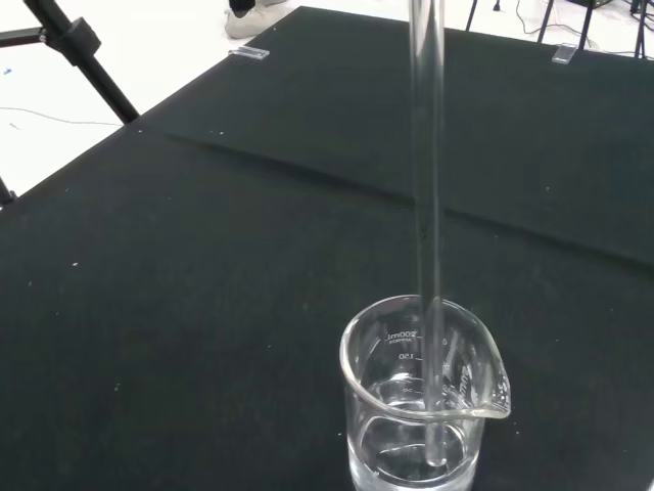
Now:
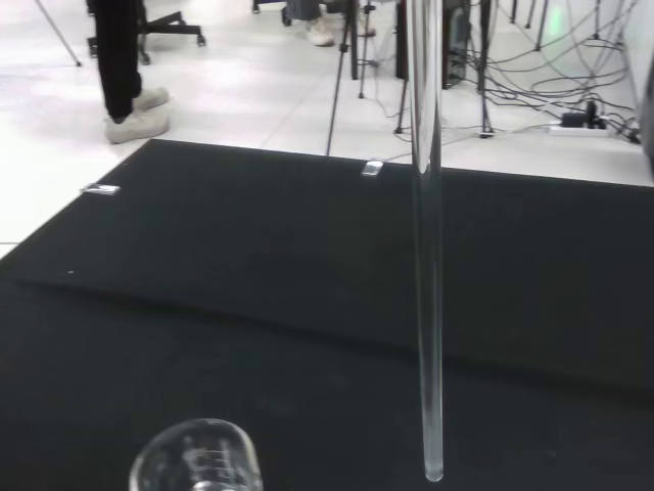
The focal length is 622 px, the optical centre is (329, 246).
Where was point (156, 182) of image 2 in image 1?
[310, 49]
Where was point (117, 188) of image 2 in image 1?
[265, 52]
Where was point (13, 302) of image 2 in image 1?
[161, 155]
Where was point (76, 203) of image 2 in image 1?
[223, 63]
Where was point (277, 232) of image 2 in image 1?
[453, 113]
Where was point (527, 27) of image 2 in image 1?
out of view
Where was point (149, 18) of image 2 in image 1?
out of view
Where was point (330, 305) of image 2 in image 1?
[524, 199]
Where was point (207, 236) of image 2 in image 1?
[371, 110]
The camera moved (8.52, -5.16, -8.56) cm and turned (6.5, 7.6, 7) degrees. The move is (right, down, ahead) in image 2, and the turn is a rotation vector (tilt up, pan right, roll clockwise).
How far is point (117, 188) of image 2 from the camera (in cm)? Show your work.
Same point in image 1: (265, 52)
Lens distortion: small
Without the rotation = (265, 52) rotated by (-6.5, -7.6, -7) degrees = (164, 137)
Disparity in y = 137 − 188 = -51 px
Pixels from centre = 137 − 246 = -109 px
Depth = (focal length × move down − pixels from centre × move ahead) ÷ disparity = (622 × (-5.16) − (-109) × (-8.56)) ÷ (-51) = (-3209.52 − 933.04) ÷ (-51) = -4142.56 ÷ (-51) = 81.2 cm
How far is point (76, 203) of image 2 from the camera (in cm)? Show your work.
Same point in image 1: (223, 63)
Lens distortion: small
Without the rotation = (223, 63) rotated by (-6.5, -7.6, -7) degrees = (122, 152)
Disparity in y = 152 − 203 = -51 px
Pixels from centre = 152 − 246 = -94 px
Depth = (focal length × move down − pixels from centre × move ahead) ÷ disparity = (622 × (-5.16) − (-94) × (-8.56)) ÷ (-51) = (-3209.52 − 804.64) ÷ (-51) = -4014.16 ÷ (-51) = 78.7 cm
